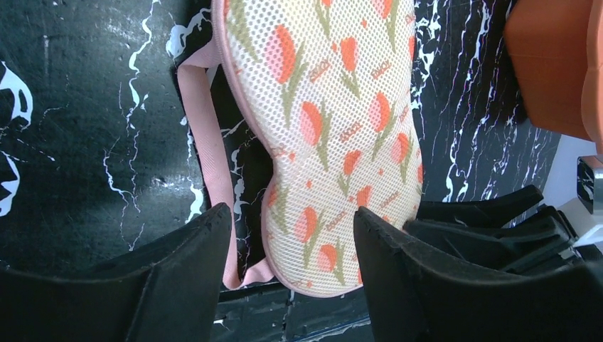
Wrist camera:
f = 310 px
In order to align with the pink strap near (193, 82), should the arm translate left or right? Confirmed: left.
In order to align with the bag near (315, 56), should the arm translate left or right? Confirmed: right.
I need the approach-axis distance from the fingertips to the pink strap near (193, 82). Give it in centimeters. 9.5 centimeters more.
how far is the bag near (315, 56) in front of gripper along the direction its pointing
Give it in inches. Estimated 3.8 inches.
